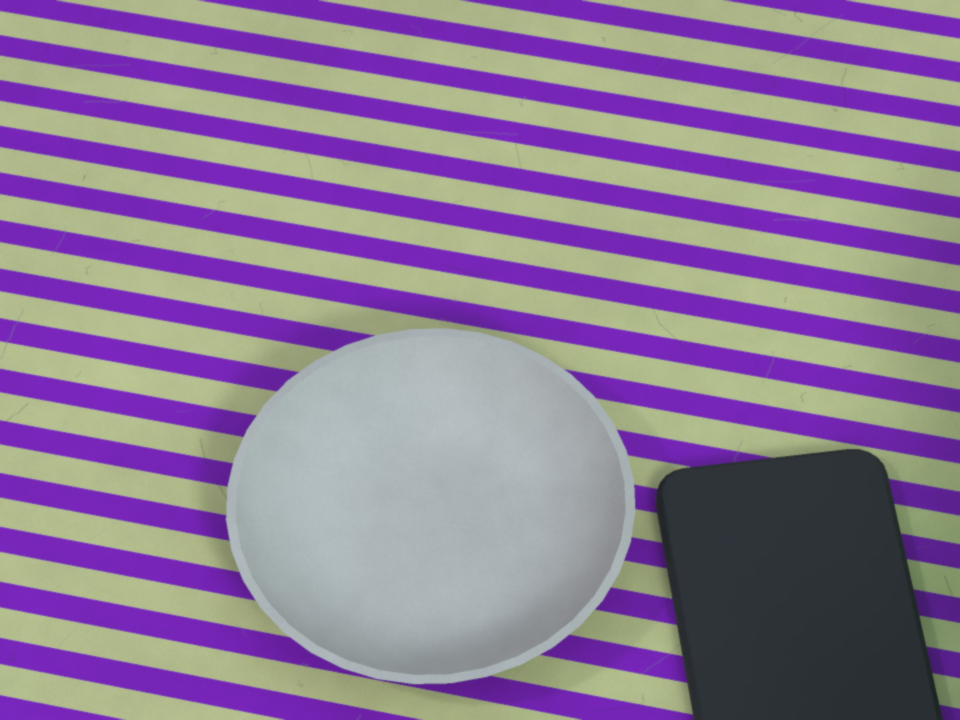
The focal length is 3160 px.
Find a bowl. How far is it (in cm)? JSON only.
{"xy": [430, 506], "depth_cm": 100.1}
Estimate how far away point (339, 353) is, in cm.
100.8
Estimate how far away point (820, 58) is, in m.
1.099
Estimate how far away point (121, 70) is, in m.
1.101
